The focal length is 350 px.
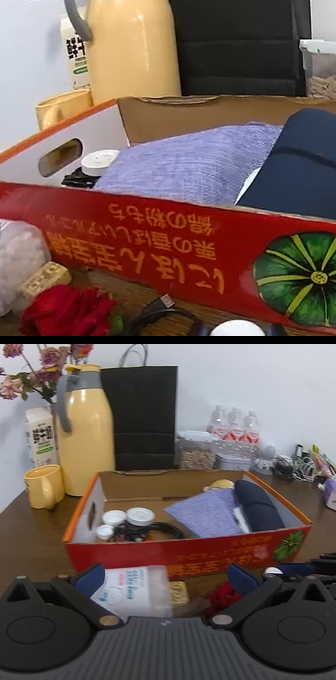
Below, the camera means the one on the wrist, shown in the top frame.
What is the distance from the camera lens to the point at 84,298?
0.17 m

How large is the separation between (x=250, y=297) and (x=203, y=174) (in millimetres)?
84

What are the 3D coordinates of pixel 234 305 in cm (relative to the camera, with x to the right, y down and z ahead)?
(3.4, 7.2, 16.8)

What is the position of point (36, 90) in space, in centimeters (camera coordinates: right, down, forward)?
(-41.7, -25.6, 101.7)

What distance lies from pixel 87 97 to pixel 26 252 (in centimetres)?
36.2

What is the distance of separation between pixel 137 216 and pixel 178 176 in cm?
4.9

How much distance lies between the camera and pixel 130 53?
47.5 cm

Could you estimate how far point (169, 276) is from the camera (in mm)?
184

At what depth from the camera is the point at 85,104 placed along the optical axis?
537 mm

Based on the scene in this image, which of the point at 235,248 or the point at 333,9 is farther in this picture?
the point at 333,9

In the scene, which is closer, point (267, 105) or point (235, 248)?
point (235, 248)

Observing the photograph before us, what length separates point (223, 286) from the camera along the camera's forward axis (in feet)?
0.55

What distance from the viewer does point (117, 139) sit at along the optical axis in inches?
17.48

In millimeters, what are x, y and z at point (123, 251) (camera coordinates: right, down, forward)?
(-27, 47, 195)

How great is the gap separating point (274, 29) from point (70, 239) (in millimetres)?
417

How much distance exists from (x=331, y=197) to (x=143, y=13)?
0.40 metres

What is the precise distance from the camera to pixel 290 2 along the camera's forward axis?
0.44 meters

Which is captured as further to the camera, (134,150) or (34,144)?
(34,144)

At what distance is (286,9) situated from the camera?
17.59 inches

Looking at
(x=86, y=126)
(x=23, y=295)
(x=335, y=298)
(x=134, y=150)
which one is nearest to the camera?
(x=335, y=298)

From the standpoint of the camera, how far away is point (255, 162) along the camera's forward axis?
0.774 feet

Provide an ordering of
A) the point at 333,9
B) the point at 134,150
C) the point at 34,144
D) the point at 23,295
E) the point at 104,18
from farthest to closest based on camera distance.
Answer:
the point at 333,9
the point at 104,18
the point at 34,144
the point at 134,150
the point at 23,295
